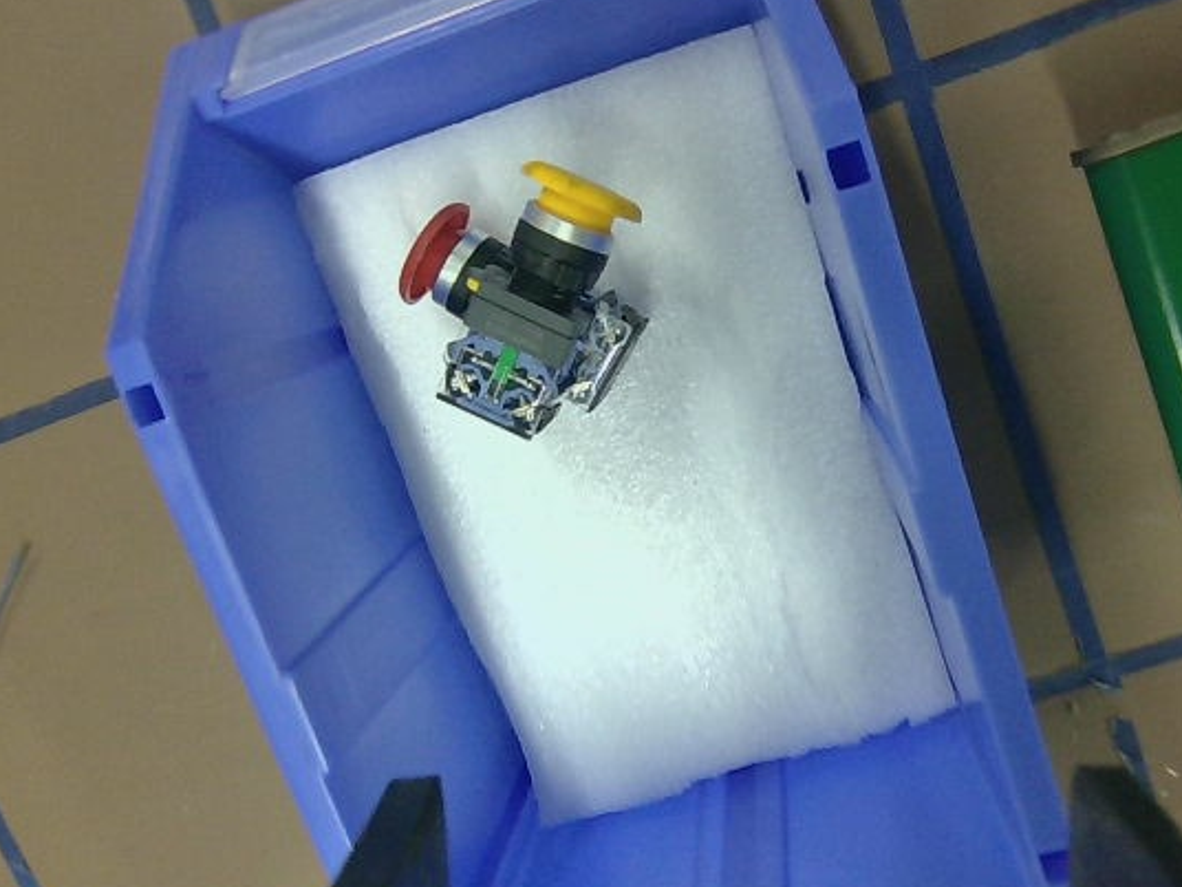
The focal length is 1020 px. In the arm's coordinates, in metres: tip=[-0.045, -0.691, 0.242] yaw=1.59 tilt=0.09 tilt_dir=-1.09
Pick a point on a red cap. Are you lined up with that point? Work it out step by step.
Red cap: pixel (431, 250)
Where the gripper would land: (756, 497)
Error right in the image ≈ -0.104 m
Error up in the image ≈ 0.090 m
Image right, in the arm's axes = (cos(yaw), sin(yaw)) = (cos(1.59), sin(1.59)) = (-0.019, 1.000)
Image up, in the arm's axes = (-sin(yaw), cos(yaw)) = (-1.000, -0.019)
Move = error right · image right + error up · image up = -0.104 · (-0.019, 1.000) + 0.090 · (-1.000, -0.019) = (-0.088, -0.106) m
New position = tip + move = (-0.045, -0.691) + (-0.088, -0.106) = (-0.133, -0.797) m
Length of the move = √((-0.088)² + (-0.106)²) = 0.138 m
Lined up (within 0.02 m)? 0.138 ≥ 0.02, so no
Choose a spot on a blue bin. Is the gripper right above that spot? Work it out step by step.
Blue bin: pixel (916, 839)
Where the gripper would land: (756, 497)
Error right in the image ≈ 0.050 m
Error up in the image ≈ -0.098 m
Image right, in the arm's axes = (cos(yaw), sin(yaw)) = (cos(1.59), sin(1.59)) = (-0.019, 1.000)
Image up, in the arm's axes = (-sin(yaw), cos(yaw)) = (-1.000, -0.019)
Move = error right · image right + error up · image up = 0.050 · (-0.019, 1.000) + (-0.098) · (-1.000, -0.019) = (0.097, 0.052) m
New position = tip + move = (-0.045, -0.691) + (0.097, 0.052) = (0.052, -0.639) m
Length of the move = √(0.097² + 0.052²) = 0.110 m
Lined up (within 0.02 m)? 0.110 ≥ 0.02, so no
